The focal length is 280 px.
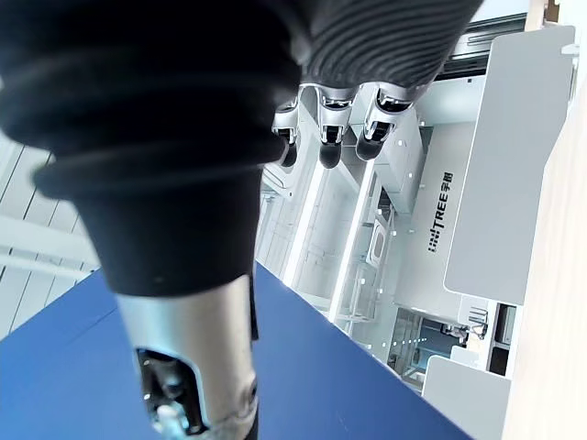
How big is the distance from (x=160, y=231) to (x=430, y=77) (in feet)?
0.351

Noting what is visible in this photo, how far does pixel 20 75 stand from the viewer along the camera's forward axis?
0.047m

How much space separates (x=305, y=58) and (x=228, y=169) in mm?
36

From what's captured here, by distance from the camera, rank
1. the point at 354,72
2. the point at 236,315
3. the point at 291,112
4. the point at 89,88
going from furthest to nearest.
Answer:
the point at 291,112, the point at 354,72, the point at 236,315, the point at 89,88

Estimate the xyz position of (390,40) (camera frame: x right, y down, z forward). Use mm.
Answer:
(32, -58, 85)

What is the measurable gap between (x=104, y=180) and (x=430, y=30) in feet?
0.317

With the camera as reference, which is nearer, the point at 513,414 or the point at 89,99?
the point at 89,99

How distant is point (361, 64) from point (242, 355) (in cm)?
9.9

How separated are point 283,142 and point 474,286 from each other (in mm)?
1184

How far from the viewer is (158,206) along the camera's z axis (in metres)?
0.053

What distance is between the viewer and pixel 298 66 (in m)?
0.063

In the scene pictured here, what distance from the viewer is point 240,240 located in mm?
64

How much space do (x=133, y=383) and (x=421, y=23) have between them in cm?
24.1

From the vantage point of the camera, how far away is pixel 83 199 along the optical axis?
0.054 meters

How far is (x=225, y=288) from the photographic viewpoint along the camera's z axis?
64 mm

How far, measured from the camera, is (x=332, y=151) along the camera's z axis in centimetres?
20.8

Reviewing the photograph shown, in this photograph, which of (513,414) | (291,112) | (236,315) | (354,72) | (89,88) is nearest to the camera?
(89,88)

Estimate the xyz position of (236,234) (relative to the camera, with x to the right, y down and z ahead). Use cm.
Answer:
(-1.1, 0.1, 6.3)

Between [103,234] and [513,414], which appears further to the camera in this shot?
[513,414]

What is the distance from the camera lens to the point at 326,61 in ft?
0.300

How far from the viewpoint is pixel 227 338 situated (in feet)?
0.217

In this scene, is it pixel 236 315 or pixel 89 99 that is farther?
pixel 236 315

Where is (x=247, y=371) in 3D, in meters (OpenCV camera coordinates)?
(-0.010, 0.037, 0.073)
